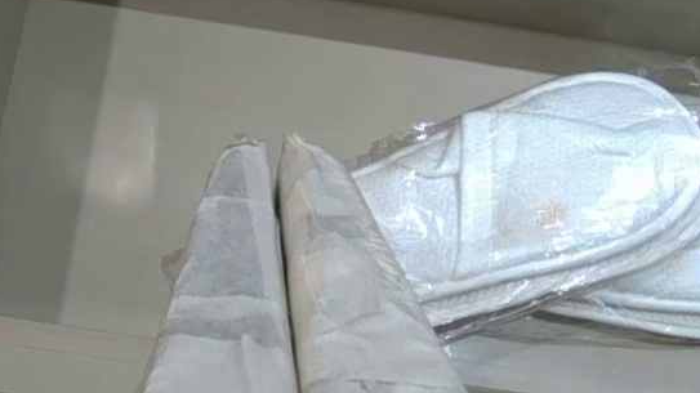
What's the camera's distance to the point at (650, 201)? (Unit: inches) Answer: roughly 20.3 in
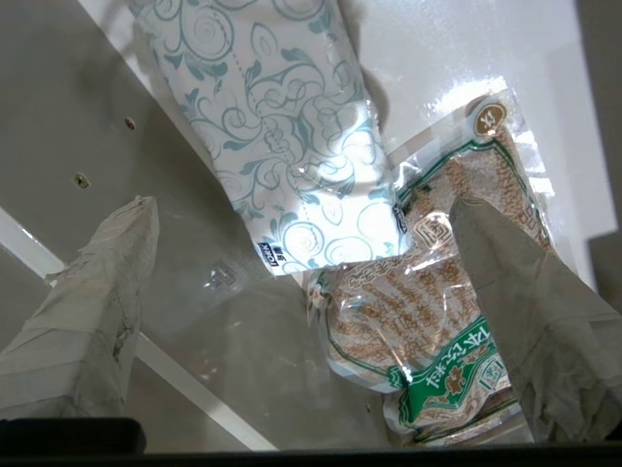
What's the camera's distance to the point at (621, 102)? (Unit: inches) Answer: roughly 10.4 in
